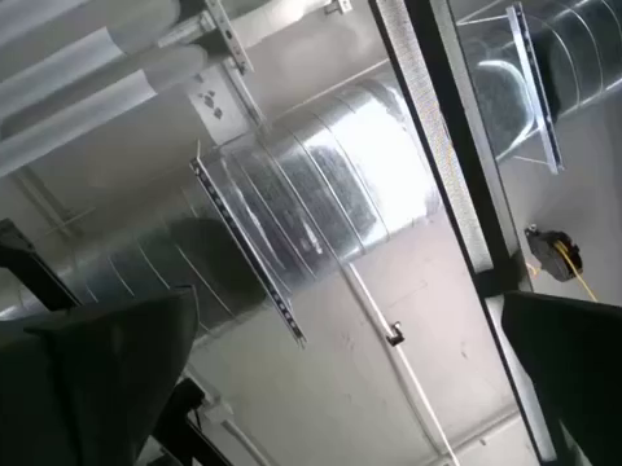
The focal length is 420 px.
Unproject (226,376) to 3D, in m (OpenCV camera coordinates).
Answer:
(-0.347, 0.586, 1.719)

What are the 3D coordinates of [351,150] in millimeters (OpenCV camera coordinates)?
(98, -197, 1010)

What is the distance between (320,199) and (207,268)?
1.080 feet

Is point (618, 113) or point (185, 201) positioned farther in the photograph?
point (618, 113)

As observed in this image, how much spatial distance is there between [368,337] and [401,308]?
0.185 meters

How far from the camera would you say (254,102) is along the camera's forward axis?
4.432 ft

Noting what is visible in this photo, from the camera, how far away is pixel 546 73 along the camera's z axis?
99.4 cm

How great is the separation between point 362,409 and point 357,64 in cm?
148.9

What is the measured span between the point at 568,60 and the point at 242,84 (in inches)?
35.03

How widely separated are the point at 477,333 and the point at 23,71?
1962mm

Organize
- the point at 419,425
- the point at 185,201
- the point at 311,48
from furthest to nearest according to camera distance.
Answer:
the point at 419,425 > the point at 311,48 > the point at 185,201

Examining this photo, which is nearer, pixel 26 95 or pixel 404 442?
pixel 26 95

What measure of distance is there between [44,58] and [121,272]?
0.634 metres

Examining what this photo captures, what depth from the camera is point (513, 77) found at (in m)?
0.990

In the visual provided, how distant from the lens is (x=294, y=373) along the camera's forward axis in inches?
70.44

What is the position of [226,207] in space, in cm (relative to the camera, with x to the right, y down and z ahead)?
(-19.9, -5.9, 99.2)

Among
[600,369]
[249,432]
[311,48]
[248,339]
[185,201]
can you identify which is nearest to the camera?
[600,369]

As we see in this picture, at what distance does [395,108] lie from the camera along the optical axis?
1.015m

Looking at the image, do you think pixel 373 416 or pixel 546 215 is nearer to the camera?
pixel 546 215

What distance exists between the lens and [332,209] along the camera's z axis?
1.033m

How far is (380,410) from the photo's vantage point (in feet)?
6.471

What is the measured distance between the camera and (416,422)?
2050 millimetres

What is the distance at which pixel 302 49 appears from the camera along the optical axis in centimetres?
133.2
